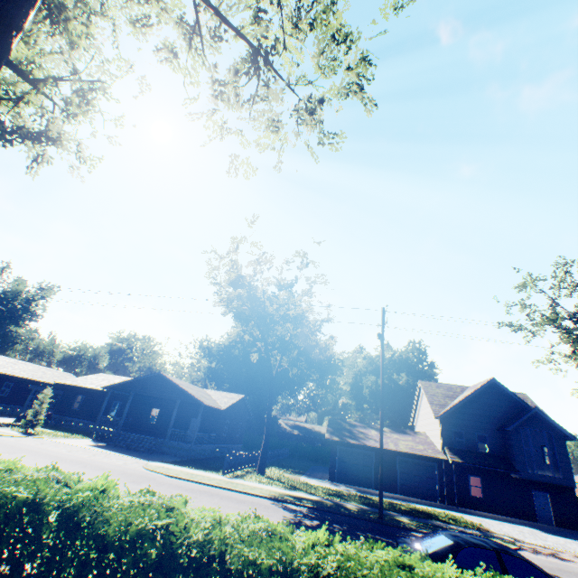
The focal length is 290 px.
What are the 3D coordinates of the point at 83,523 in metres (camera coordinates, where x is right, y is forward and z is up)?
(-3.88, 5.46, -4.43)

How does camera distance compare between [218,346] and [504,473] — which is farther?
[218,346]

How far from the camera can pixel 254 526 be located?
4945 mm

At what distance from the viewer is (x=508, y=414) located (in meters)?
27.3

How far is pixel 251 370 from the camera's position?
51.2m

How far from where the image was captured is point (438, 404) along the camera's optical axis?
97.7 ft

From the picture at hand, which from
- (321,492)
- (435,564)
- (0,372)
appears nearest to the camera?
(435,564)

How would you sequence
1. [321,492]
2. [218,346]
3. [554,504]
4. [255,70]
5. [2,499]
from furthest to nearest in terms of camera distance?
1. [218,346]
2. [554,504]
3. [321,492]
4. [255,70]
5. [2,499]

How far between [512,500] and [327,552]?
3048cm

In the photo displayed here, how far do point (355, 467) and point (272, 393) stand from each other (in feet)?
35.1

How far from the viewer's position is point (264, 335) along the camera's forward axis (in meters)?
27.9

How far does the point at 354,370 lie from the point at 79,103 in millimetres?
66877

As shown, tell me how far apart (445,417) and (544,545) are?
39.4 ft

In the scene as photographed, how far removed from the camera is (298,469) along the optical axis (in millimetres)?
31891

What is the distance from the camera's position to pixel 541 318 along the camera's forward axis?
23391 mm

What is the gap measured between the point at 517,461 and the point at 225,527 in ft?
100

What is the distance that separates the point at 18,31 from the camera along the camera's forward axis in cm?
580

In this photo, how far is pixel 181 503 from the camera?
5.41 m

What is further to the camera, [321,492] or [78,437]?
[78,437]

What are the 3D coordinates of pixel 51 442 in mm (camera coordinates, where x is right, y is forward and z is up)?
(-17009, 20734, -11048)

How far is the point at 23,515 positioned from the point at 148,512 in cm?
255

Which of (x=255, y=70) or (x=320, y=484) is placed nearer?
(x=255, y=70)

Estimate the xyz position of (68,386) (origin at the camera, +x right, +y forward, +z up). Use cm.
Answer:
(-2681, 3509, -1179)
